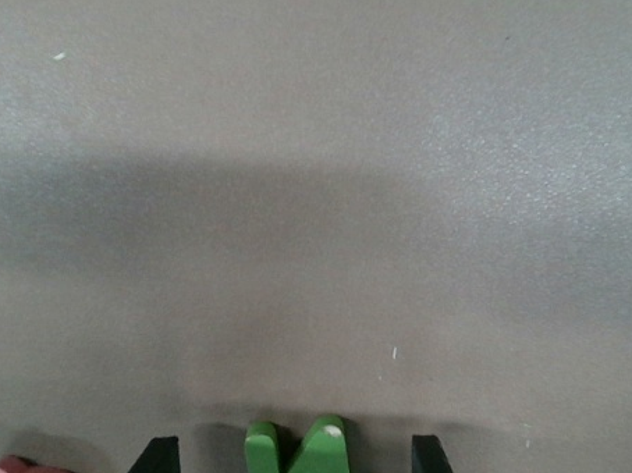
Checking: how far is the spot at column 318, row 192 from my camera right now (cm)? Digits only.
15.3
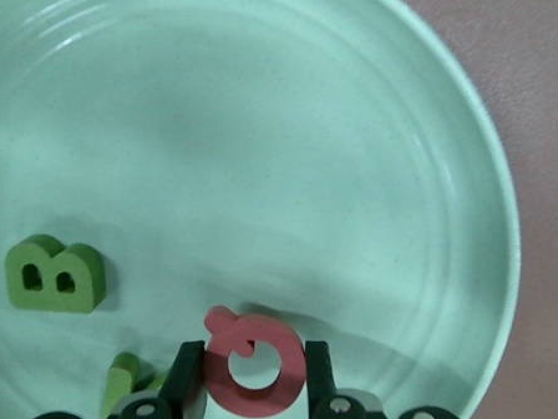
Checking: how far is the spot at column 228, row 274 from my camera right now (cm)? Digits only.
16.2
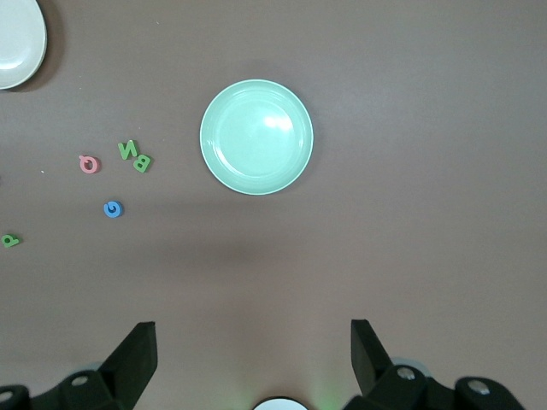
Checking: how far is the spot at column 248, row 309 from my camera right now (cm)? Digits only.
65.9
